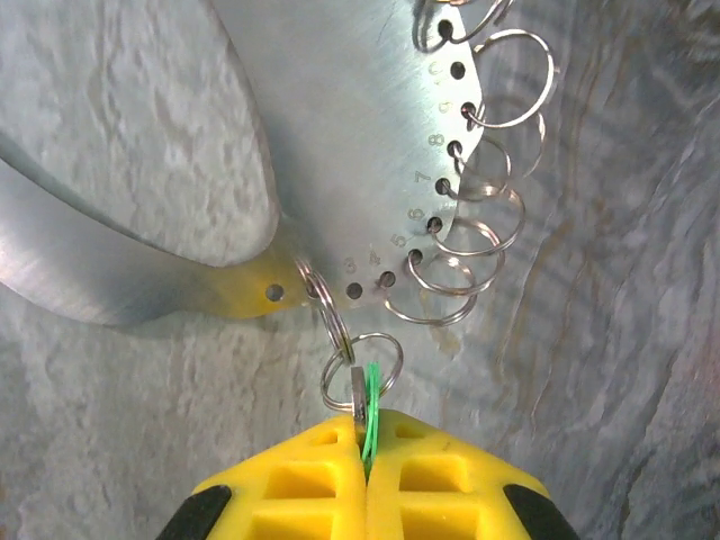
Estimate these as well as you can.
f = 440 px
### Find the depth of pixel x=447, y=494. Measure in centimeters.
6.1 centimeters

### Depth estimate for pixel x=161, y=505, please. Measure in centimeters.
11.1 centimeters

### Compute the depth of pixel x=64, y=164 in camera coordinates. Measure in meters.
0.088 meters

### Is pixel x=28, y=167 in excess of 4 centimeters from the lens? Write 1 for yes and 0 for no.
1

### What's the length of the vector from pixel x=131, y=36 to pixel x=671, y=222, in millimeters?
160 millimeters

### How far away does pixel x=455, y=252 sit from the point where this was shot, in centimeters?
12.0 centimeters

